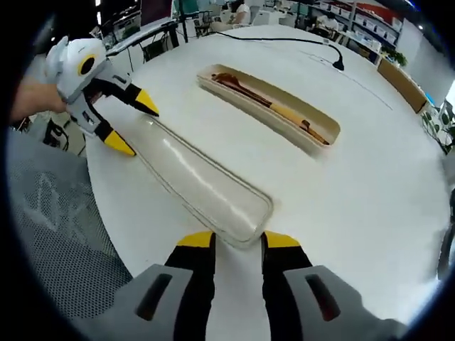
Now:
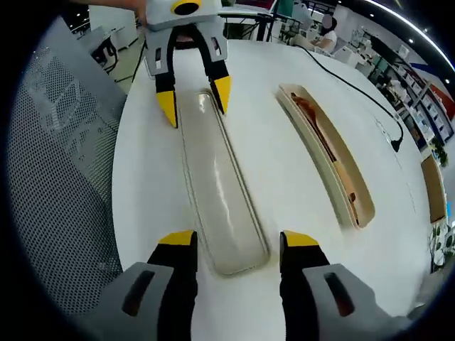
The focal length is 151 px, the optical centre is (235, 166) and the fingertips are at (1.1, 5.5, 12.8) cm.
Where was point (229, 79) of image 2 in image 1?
[144, 91]
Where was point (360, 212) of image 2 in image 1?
[324, 132]
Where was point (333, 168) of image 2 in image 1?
[270, 111]
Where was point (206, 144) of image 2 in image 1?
[167, 152]
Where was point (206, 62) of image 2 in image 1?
[120, 94]
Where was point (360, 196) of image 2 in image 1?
[314, 120]
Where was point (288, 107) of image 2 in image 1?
[212, 88]
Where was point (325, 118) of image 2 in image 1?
[249, 78]
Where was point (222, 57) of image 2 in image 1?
[128, 82]
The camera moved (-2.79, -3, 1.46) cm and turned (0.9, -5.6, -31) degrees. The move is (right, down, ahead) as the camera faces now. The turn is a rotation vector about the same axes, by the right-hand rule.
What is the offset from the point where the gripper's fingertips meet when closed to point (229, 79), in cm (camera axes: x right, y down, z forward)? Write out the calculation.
Same point in image 1: (144, 91)
Lens distortion: too large to triangulate
Estimated depth ~ 16.1 cm
Right of the camera ~ -0.7 cm
Down from the camera ~ -10.6 cm
Offset = (right, down, depth) - fingertips = (-0.7, -10.6, 16.1) - (1.1, 5.5, 12.8) = (-1.8, -16.1, 3.3) cm
Would the fingertips close on that exact spot? no
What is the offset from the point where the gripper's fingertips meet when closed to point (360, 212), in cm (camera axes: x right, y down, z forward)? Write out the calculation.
Same point in image 1: (324, 132)
Lens distortion: too large to triangulate
Estimated depth ~ 13.5 cm
Right of the camera ~ 16.0 cm
Down from the camera ~ 5.8 cm
Offset = (right, down, depth) - fingertips = (16.0, 5.8, 13.5) - (1.1, 5.5, 12.8) = (14.9, 0.3, 0.7) cm
Would the fingertips close on that exact spot? no
